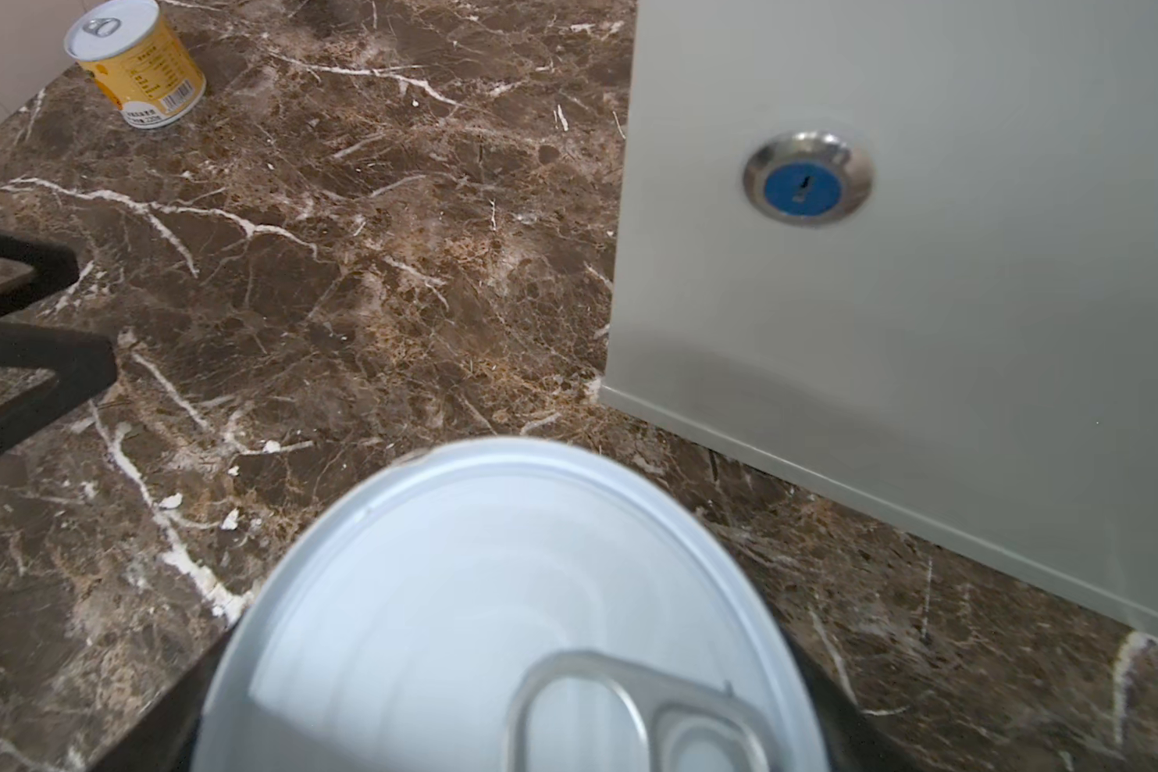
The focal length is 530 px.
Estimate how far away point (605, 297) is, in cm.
31.4
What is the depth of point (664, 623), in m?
0.077
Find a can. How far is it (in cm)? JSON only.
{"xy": [122, 41], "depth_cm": 40.1}
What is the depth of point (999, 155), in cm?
9.8
